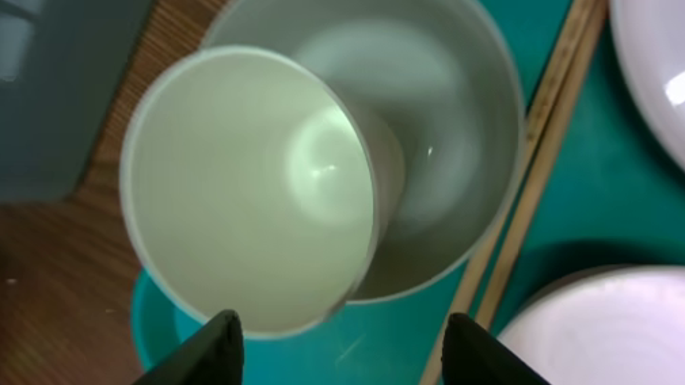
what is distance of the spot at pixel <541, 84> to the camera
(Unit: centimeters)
~16.9 cm
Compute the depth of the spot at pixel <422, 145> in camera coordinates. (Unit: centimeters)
~18.6 cm
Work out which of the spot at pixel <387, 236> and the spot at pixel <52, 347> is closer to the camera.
The spot at pixel <387, 236>
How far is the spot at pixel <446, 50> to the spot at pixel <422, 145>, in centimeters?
~4.0 cm
